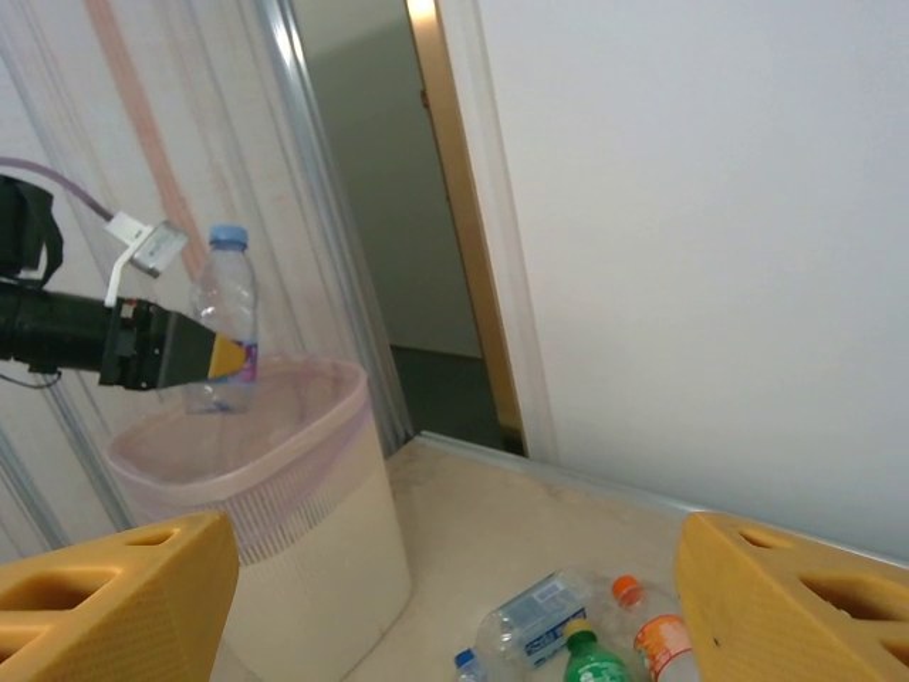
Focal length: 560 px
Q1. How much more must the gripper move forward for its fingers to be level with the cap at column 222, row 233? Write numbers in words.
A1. thirty-nine centimetres

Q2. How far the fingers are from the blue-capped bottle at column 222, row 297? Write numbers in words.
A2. forty-one centimetres

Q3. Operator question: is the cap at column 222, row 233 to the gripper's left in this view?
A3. yep

